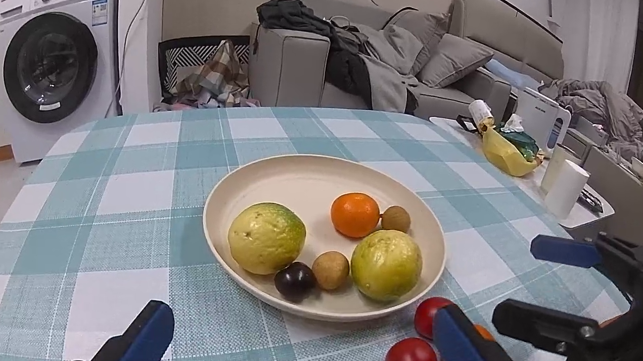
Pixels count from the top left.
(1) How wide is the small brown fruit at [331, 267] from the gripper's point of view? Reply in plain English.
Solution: Something like 1.0 inches.
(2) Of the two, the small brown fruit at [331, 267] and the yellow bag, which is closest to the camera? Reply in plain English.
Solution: Looks like the small brown fruit.
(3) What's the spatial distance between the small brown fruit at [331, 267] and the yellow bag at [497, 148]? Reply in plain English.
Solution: ~27.9 inches
